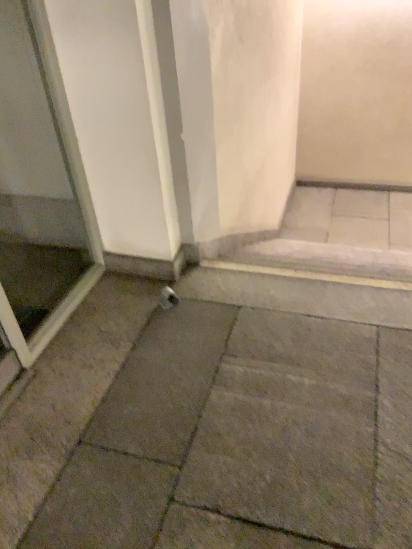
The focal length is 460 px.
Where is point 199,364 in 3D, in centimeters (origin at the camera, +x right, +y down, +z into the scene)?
(-2, 37, 176)

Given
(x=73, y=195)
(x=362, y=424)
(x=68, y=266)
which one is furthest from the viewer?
(x=68, y=266)

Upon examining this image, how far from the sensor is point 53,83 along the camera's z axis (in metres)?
1.77

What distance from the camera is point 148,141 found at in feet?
5.90

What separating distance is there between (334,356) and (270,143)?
2.91 m

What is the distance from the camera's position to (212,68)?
7.55 feet

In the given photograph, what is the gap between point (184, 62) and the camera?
187cm

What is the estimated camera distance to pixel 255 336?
1.86m

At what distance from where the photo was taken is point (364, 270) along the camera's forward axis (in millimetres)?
2578

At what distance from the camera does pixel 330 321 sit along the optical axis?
189 centimetres

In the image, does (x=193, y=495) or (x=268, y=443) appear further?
(x=268, y=443)

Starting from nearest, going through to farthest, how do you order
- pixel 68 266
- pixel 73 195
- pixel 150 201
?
pixel 150 201 → pixel 73 195 → pixel 68 266

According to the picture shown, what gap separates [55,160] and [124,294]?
2.30 ft

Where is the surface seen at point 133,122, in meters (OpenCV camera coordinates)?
(-0.28, -0.56, 1.77)

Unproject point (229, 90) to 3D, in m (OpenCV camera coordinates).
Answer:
(0.15, -1.10, 2.83)

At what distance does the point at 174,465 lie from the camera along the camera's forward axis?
1.42 m

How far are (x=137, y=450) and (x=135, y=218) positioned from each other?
0.99 m

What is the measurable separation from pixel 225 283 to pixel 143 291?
39cm

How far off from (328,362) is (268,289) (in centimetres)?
48

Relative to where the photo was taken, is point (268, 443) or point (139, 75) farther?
point (139, 75)

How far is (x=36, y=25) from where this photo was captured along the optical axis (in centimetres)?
163

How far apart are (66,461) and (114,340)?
541mm

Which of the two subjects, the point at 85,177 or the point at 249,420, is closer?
the point at 249,420
